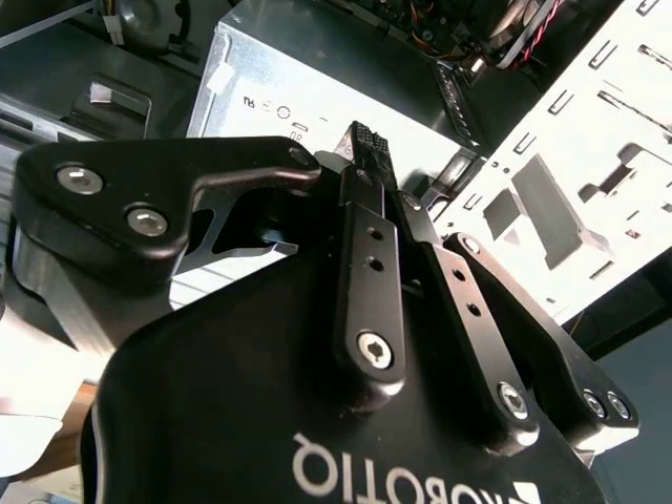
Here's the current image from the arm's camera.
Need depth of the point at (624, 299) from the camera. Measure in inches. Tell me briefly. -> From the viewpoint of this photo, the point at (624, 299) is 64.2 in away.
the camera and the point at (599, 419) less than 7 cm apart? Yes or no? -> No.
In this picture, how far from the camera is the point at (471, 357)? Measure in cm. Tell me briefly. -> The distance from the camera to the point at (471, 357) is 8.0 cm.
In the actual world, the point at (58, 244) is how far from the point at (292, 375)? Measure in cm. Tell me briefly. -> The point at (292, 375) lies at a distance from the point at (58, 244) of about 4.7 cm.
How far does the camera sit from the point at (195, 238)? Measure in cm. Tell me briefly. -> The camera is separated from the point at (195, 238) by 9.9 cm.
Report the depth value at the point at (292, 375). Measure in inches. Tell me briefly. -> In this image, the depth of the point at (292, 375) is roughly 2.7 in.
